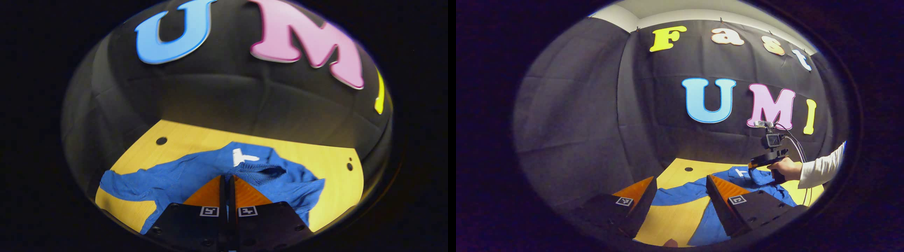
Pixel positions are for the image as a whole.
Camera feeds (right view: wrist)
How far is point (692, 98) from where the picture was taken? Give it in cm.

62.2 centimeters.

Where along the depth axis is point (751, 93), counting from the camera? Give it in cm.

52.3 centimeters.

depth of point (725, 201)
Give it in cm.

7.7 centimeters.

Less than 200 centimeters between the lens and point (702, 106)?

Yep.

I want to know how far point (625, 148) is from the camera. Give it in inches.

27.9 inches.

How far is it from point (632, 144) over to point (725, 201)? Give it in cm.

75.6 centimeters.

